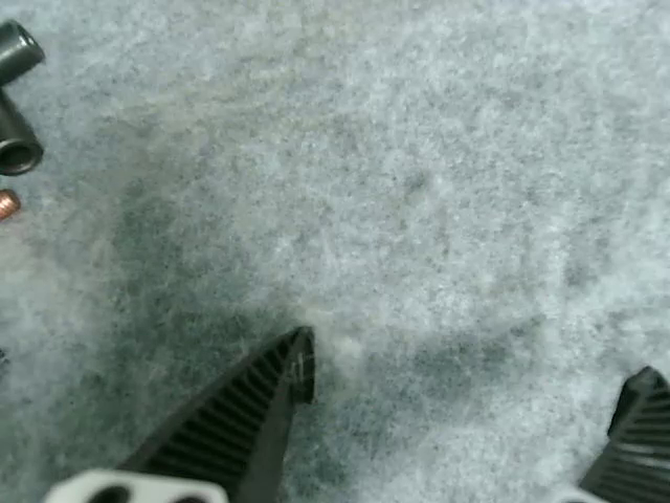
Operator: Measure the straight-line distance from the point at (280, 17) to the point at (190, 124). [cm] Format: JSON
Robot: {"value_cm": 5.5}
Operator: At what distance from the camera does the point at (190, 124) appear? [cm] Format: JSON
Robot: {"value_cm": 17.2}
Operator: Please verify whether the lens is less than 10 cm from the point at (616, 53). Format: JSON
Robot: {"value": false}
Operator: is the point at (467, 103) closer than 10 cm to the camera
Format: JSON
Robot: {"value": false}
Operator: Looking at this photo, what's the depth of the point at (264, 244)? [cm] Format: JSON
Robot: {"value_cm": 15.7}
